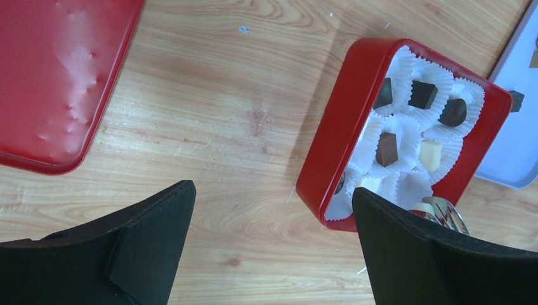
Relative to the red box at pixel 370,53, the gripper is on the left.
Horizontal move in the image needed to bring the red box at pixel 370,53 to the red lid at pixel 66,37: left.
